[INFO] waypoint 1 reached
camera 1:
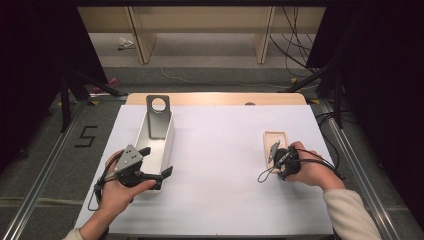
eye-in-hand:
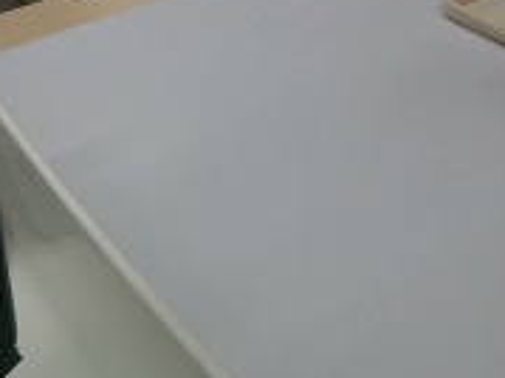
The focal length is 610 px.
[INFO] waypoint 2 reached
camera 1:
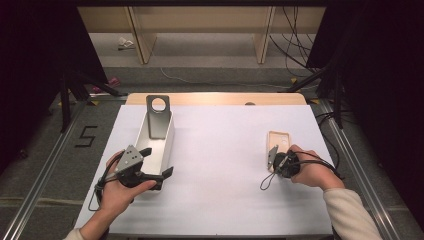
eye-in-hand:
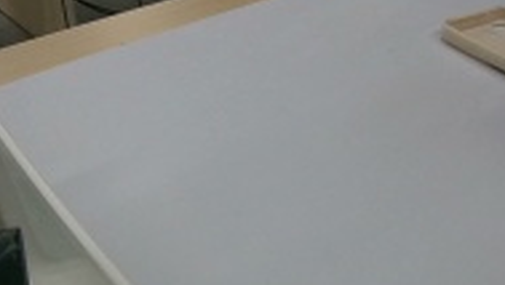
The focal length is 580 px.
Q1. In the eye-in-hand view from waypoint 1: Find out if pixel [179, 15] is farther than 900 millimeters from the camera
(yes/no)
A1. No.

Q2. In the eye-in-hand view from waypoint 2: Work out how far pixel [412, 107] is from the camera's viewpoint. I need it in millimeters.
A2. Approx. 390 millimeters.

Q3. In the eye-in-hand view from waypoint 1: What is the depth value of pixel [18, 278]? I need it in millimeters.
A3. Approx. 261 millimeters.

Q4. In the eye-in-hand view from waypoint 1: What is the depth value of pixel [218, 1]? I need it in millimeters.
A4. Approx. 461 millimeters.

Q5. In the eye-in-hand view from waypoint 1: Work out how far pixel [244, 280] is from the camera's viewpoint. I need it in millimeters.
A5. Approx. 263 millimeters.

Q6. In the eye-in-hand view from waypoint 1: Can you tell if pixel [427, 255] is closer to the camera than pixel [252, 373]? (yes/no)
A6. No.

